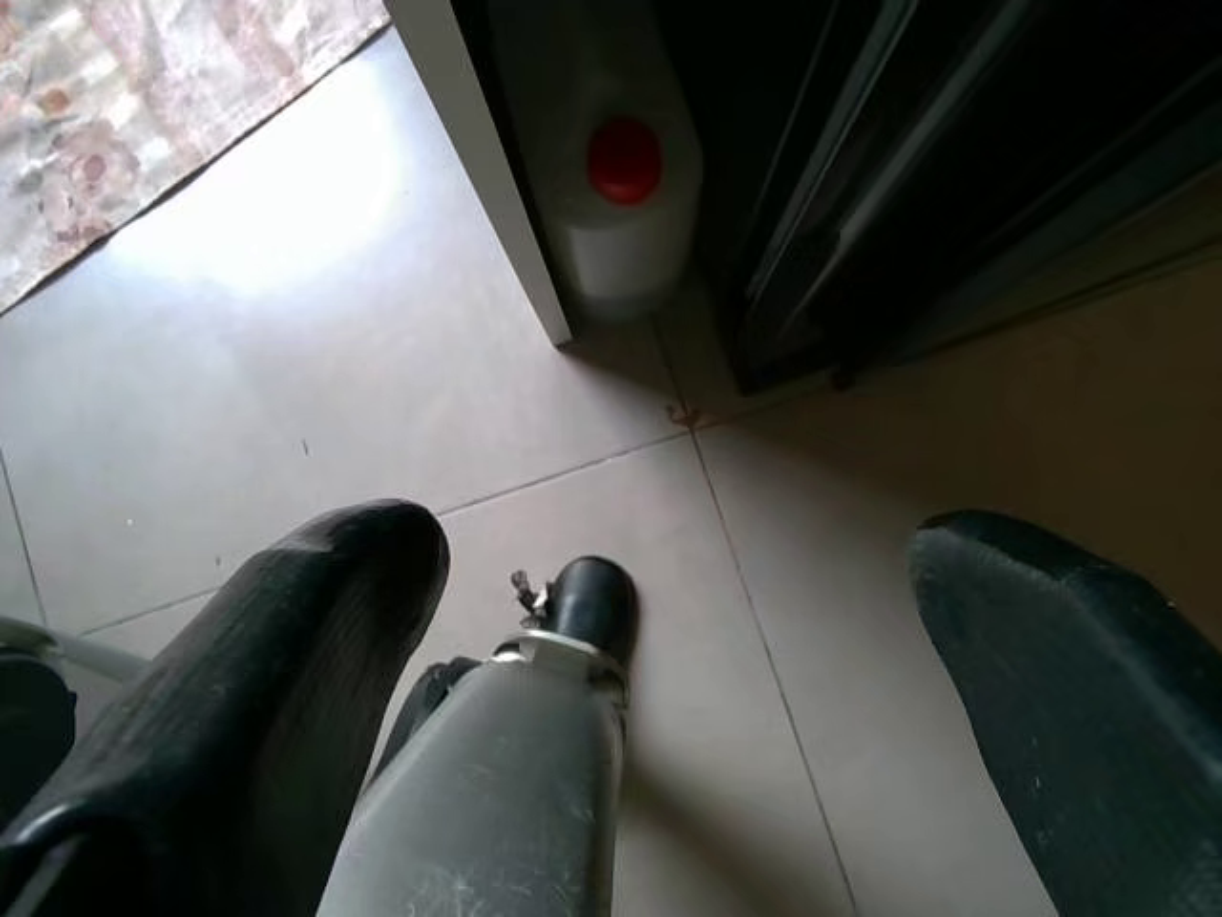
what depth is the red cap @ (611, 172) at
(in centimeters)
43.5
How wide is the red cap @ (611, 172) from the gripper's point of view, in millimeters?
42
